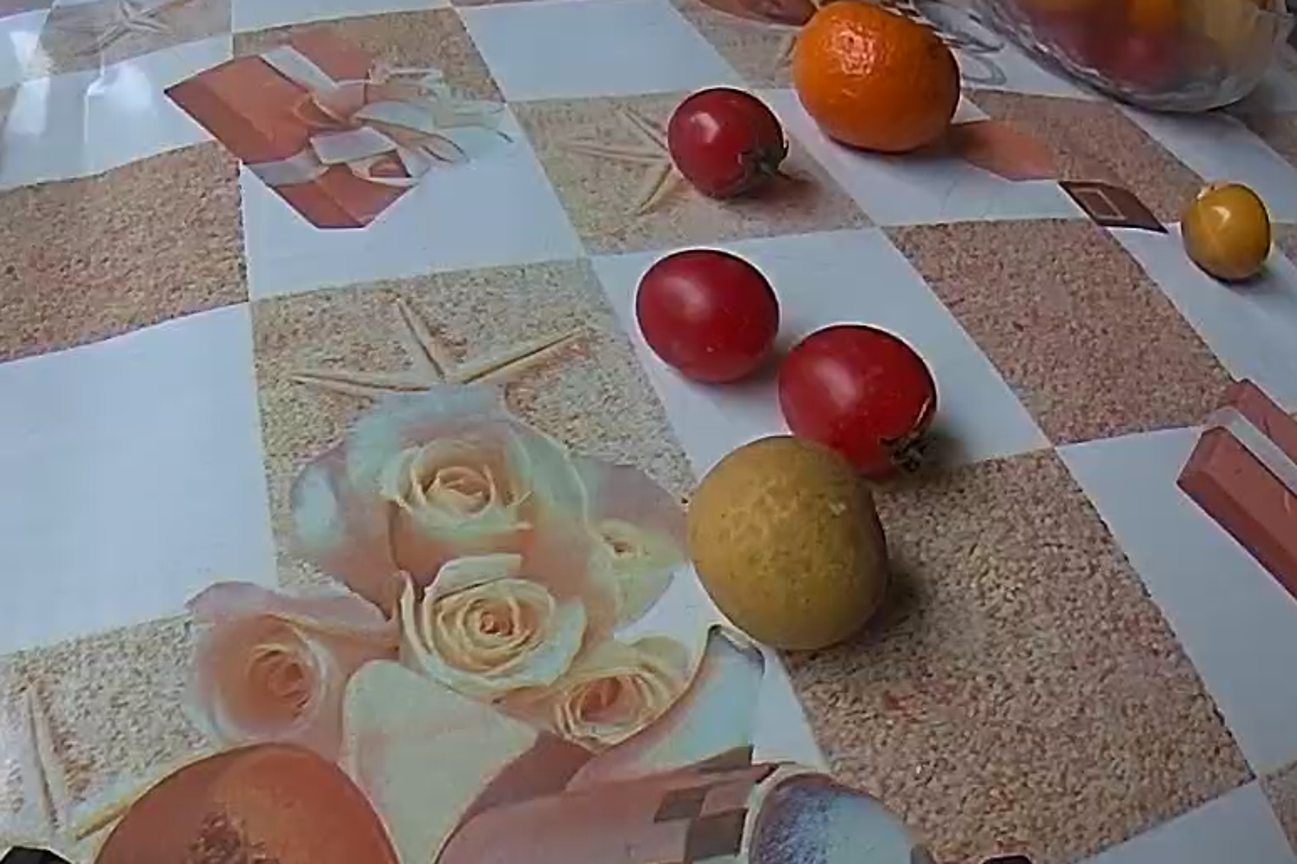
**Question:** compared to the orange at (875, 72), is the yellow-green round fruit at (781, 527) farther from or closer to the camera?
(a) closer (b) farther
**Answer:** (a)

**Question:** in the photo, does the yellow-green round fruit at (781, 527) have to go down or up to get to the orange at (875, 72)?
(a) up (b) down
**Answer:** (a)

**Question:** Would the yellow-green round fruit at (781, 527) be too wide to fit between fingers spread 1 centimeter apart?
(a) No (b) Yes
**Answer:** (b)

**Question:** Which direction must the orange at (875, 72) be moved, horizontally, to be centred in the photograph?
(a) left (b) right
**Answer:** (a)

